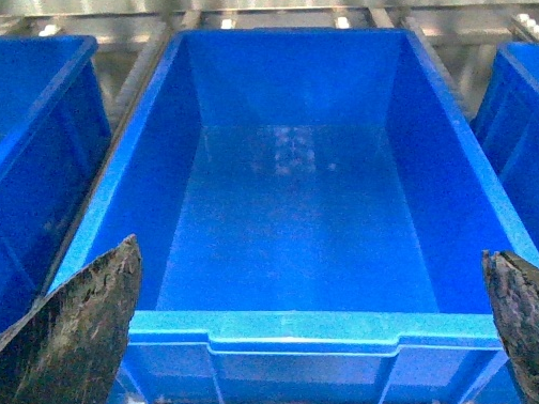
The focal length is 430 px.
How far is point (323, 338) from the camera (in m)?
0.269
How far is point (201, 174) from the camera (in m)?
0.675
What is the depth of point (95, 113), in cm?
63.9
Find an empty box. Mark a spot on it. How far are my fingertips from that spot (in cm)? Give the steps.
Where the fingertips would meet: at (310, 261), depth ≈ 10.0 cm
Empty box: at (305, 193), depth ≈ 63.7 cm
Forward = object depth − fingertip depth = 63.7 − 10.0 = 53.7 cm
Right of the fingertips ≈ 3.4 cm
Down from the fingertips ≈ 1.9 cm
Distance = √(forward² + right² + down²) = √(53.7² + 3.4² + 1.9²) = 53.8 cm
